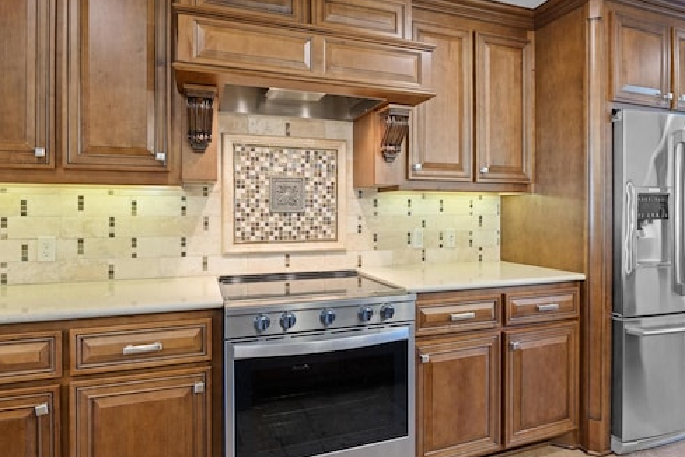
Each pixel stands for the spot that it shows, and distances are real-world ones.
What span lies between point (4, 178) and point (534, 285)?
247cm

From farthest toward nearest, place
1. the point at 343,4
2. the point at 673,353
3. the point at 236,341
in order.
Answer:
the point at 673,353 > the point at 343,4 > the point at 236,341

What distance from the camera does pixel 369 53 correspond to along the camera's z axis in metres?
2.05

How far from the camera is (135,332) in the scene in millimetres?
1716

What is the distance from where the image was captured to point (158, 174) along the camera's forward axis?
2.06 metres

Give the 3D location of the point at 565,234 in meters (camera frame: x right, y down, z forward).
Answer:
(1.26, 0.03, 2.60)

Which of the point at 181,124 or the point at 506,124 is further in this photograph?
the point at 506,124

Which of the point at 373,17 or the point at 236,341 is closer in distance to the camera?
the point at 236,341

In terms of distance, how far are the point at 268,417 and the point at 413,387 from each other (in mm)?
665

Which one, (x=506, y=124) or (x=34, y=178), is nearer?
(x=34, y=178)

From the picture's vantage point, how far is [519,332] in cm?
236

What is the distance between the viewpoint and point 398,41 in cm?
209

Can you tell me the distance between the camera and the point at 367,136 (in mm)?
2498

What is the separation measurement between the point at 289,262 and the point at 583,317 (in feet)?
5.35

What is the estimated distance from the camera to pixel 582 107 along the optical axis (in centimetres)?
245

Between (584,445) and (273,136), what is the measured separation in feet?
7.77

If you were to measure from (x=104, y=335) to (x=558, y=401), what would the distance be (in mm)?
2230

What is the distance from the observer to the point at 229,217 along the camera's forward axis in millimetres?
2430

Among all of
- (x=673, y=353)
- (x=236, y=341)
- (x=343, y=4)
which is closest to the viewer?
(x=236, y=341)

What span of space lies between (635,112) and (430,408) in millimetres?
1844

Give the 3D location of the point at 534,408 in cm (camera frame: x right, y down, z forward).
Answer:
(100, 93, 242)

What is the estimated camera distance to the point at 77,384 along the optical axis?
1666 millimetres

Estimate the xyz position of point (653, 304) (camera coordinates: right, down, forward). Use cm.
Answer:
(166, 41, 246)
